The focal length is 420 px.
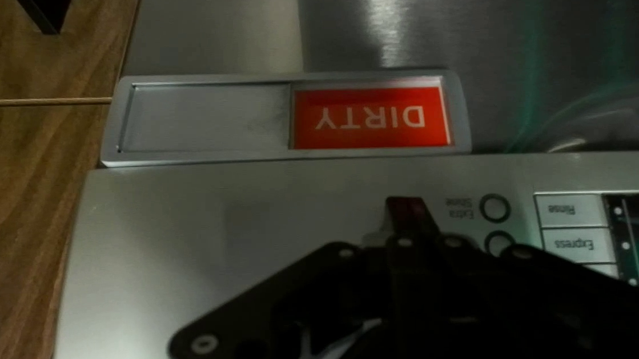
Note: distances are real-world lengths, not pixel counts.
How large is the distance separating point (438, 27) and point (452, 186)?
0.350 feet

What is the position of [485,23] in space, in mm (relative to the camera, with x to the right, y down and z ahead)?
(95, -90, 240)

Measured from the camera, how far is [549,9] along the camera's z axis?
0.801ft

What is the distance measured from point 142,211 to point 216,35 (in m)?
0.110

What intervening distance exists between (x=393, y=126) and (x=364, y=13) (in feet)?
0.266

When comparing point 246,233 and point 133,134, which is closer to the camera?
point 246,233

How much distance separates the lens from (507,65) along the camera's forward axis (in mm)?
226

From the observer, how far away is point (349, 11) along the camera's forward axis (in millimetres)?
245

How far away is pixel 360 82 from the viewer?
0.216m

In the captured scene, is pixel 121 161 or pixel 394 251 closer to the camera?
pixel 394 251

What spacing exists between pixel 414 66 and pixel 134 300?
17.6cm

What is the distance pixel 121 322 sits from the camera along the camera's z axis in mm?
170

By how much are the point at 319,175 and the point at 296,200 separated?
0.052 feet

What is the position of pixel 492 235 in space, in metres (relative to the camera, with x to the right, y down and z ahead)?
(0.072, 0.023, 0.174)

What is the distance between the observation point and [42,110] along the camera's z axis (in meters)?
0.241

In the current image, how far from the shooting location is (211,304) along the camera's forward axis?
16.9 cm

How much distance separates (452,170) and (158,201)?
0.433 feet

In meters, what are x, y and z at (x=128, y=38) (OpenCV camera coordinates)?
(-0.118, -0.087, 0.261)

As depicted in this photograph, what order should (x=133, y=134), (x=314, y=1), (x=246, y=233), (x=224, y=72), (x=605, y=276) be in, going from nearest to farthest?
(x=605, y=276)
(x=246, y=233)
(x=133, y=134)
(x=224, y=72)
(x=314, y=1)

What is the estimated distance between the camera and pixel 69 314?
173 millimetres

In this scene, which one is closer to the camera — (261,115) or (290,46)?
(261,115)

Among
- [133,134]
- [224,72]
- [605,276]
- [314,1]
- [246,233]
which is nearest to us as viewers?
[605,276]

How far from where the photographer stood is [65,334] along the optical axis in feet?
0.560
